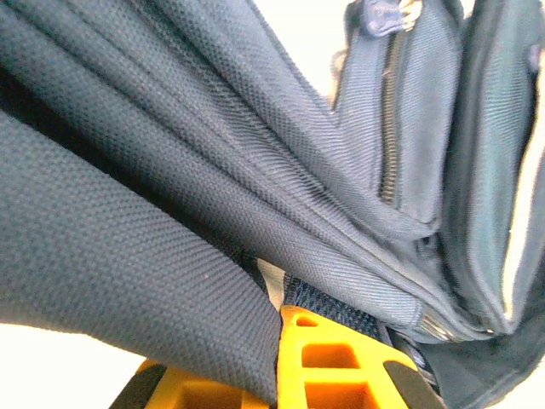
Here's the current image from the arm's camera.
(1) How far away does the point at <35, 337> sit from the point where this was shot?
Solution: 10 centimeters
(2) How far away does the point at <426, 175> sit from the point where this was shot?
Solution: 14 centimeters
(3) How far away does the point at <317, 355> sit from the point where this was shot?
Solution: 7 centimeters
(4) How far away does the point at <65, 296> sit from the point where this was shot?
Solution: 5 centimeters
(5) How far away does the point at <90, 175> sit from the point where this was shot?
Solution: 5 centimeters
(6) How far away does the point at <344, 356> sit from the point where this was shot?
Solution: 7 centimeters
